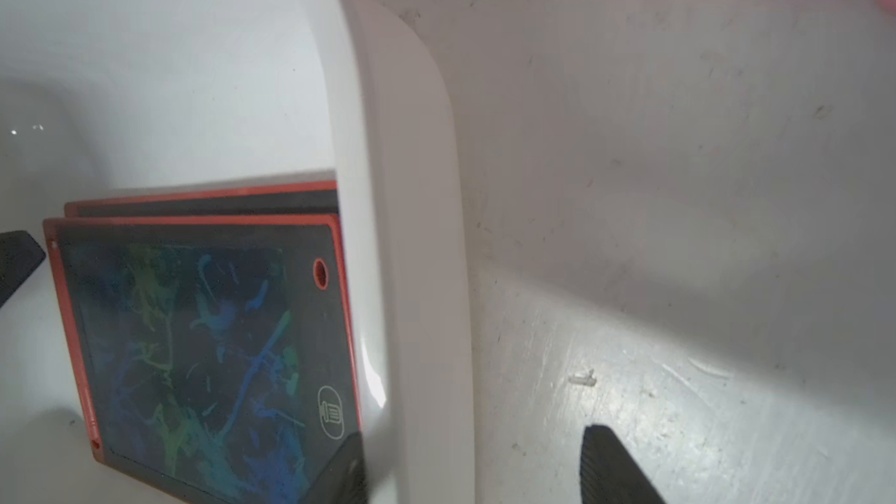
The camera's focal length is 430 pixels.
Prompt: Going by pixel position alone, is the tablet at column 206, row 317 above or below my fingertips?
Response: Above

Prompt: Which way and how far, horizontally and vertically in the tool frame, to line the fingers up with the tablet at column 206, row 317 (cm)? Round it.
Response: left by 9, down by 3

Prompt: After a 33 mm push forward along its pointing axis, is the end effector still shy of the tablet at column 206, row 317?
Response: Yep

